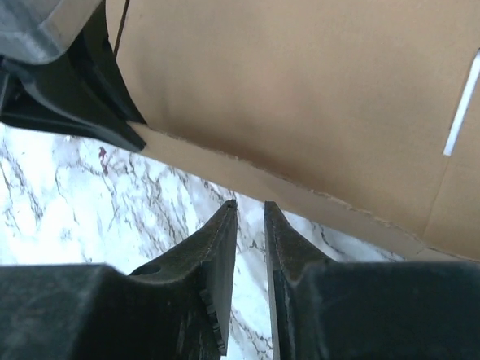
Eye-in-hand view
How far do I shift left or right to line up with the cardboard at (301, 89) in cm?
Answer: Right 3.1 cm
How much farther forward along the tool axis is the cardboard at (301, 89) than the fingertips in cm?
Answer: 9.0 cm
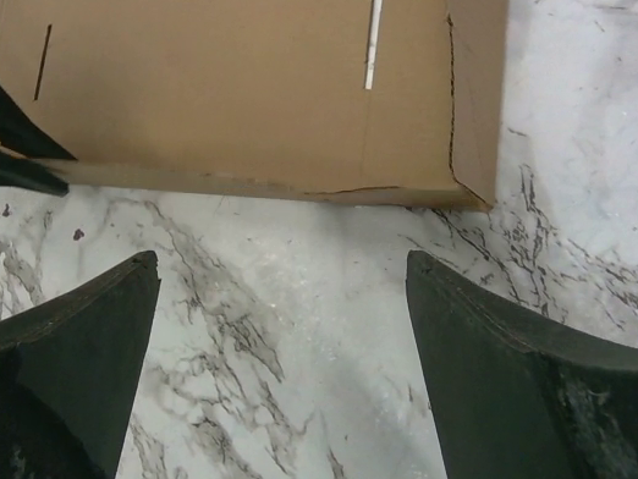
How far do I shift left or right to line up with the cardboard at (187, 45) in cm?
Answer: Left 6.2 cm
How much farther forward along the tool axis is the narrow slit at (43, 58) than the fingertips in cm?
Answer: 22.9 cm
